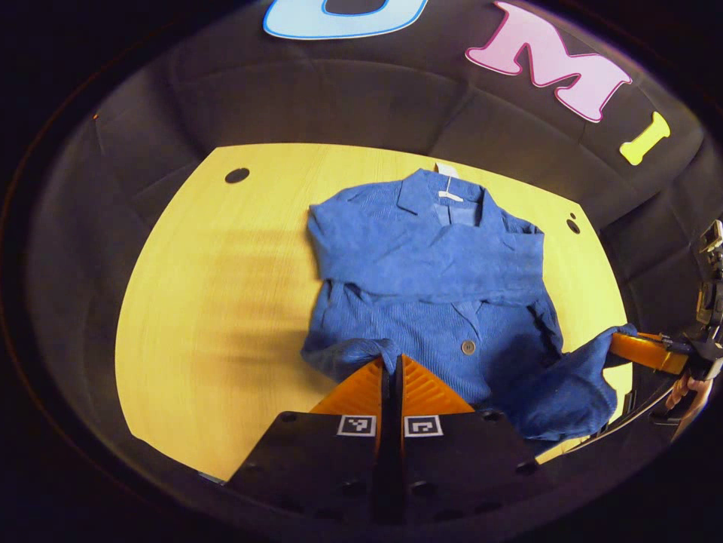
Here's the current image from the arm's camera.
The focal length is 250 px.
less depth (the spot at pixel (358, 409) vs the spot at pixel (301, 310)) = The spot at pixel (358, 409).
nearest pick (the spot at pixel (437, 112), the spot at pixel (507, 377)) = The spot at pixel (507, 377).
camera range to the spot at pixel (272, 367) = 28 centimeters.
the spot at pixel (406, 157) depth value = 50 centimeters.
d(the spot at pixel (507, 377), the spot at pixel (437, 112)) = 57 centimeters.
the spot at pixel (263, 320) observed depth = 31 centimeters.
